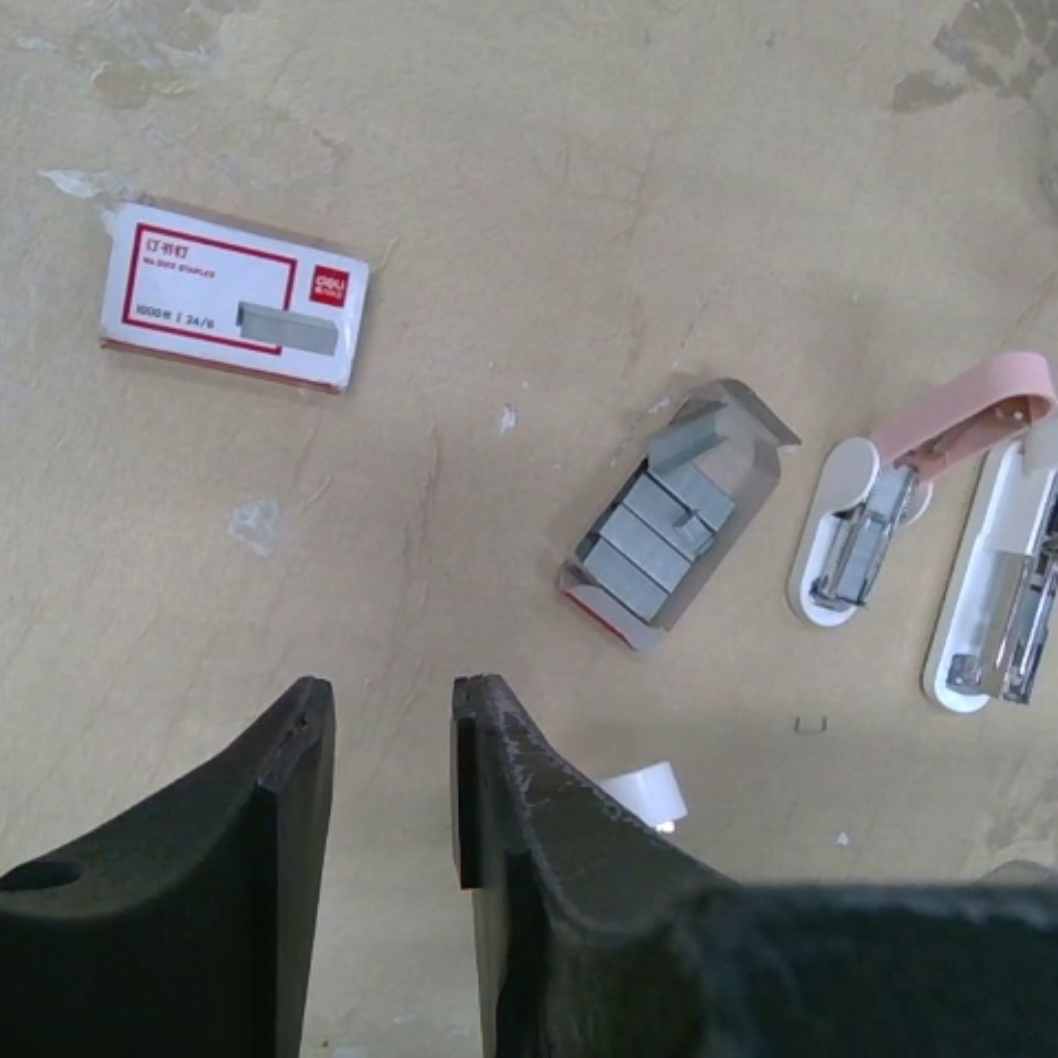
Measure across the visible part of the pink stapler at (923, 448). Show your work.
True span ≈ 10.5 cm
Endpoints: (787, 590), (1015, 354)
Span in the image = √((1015 - 787)² + (590 - 354)²) = 328 px
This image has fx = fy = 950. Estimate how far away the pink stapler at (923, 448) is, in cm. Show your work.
Distance from the camera = focal length · true span / span in the image = 950 · 10.5 / 328 = 30.4 cm
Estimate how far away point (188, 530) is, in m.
0.276
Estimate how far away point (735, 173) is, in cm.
31.6
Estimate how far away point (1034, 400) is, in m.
0.285
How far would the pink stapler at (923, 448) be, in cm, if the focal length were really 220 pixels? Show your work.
Distance from the camera = focal length · true span / span in the image = 220 · 10.5 / 328 = 7.0 cm
